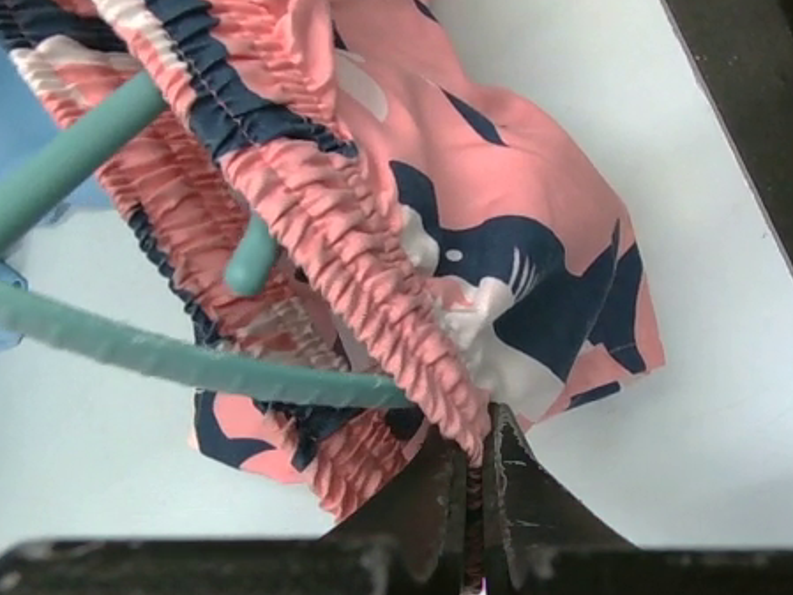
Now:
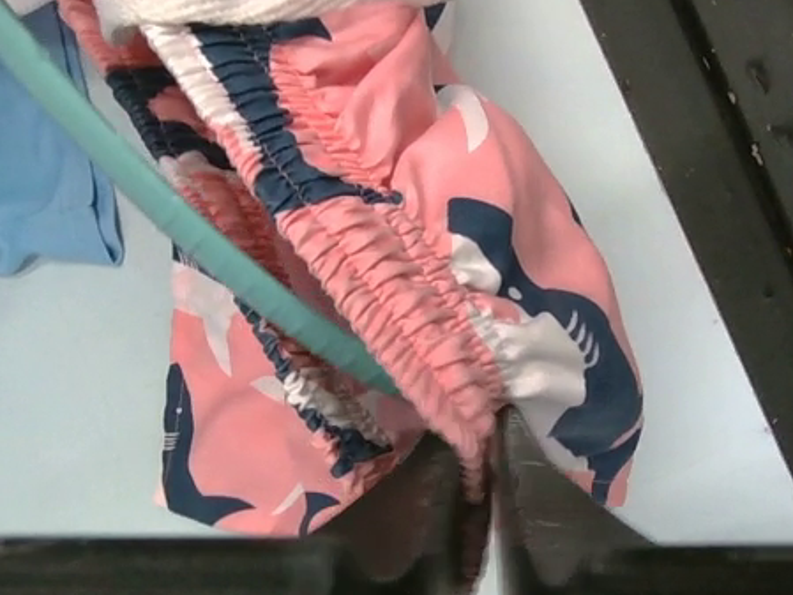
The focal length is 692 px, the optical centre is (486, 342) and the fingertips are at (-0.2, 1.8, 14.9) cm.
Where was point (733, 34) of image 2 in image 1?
out of view
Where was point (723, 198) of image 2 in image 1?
[774, 88]
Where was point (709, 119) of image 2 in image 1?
out of view
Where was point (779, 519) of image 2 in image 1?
out of view
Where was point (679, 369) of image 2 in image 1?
[722, 293]
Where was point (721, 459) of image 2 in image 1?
[773, 396]
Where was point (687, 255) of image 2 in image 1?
[730, 158]
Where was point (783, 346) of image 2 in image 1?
out of view
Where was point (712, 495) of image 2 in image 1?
[765, 437]
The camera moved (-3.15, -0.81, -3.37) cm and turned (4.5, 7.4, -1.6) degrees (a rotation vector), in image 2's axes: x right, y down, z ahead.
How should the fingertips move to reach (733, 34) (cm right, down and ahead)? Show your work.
Same point in image 1: out of view, so can't triangulate
Estimated depth ≈ 29.7 cm
Right of the camera ≈ 10.7 cm
Down from the camera ≈ -13.4 cm
Offset = (right, down, depth) - fingertips = (10.7, -13.4, 29.7) - (-0.2, 1.8, 14.9) = (10.9, -15.2, 14.8) cm
Is that point where the fingertips would close? no
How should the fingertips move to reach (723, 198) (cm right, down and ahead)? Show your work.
Same point in image 1: (774, 88)
Lens distortion: small
Without the rotation = (774, 88) rotated by (-4.5, -7.4, 1.6) degrees = (674, 164)
Shift in x = 674 - 723 = -49 px
Pixels from centre = 674 - 486 = 188 px
Depth = (focal length * move right - pixels from centre * move ahead) / shift = (692 * (-3.15) - 188 * (-3.37)) / (-49) = (-2179.8 - (-633.56)) / (-49) = -1546.24 / (-49) = 31.6 cm
Right of the camera = (x - centre x) * depth / focal length = (723 - 486) * 31.6 / 692 = 10.8 cm
Down from the camera = (y - centre y) * depth / focal length = (198 - 342) * 31.6 / 692 = -6.6 cm
Offset = (right, down, depth) - fingertips = (10.8, -6.6, 31.6) - (-0.2, 1.8, 14.9) = (11.0, -8.4, 16.7) cm
Is that point where the fingertips would close? no
